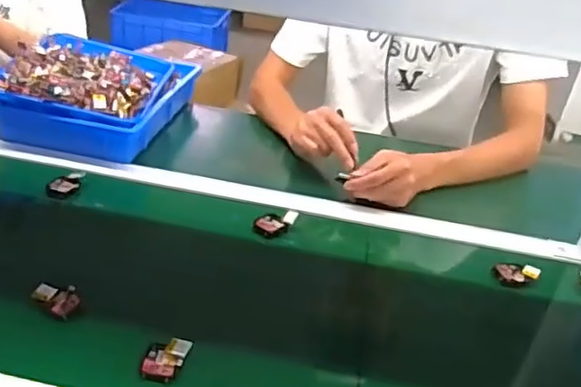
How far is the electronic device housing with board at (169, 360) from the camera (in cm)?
60.2
